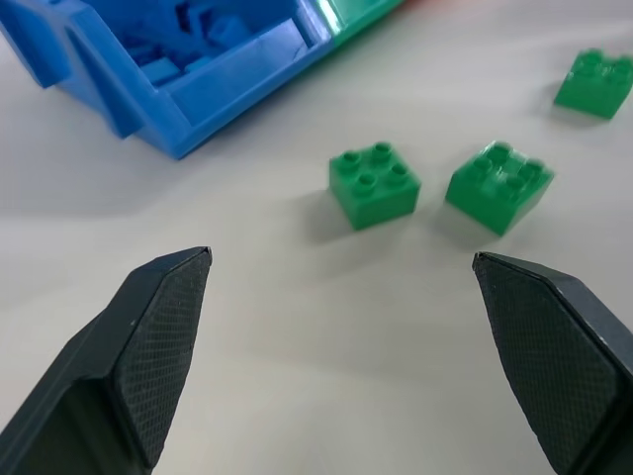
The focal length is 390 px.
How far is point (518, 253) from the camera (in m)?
0.162
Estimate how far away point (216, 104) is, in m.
0.190
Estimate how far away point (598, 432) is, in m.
0.061
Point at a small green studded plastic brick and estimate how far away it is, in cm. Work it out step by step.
Pixel: (374, 187)
Endpoints: (335, 196), (410, 172)
Size in pixels = √((410 - 335)² + (196 - 172)²) = 79 px
True size ≈ 3.6 cm
Distance = focal length · true size / size in pixels = 390 · 3.6 / 79 = 17.8 cm
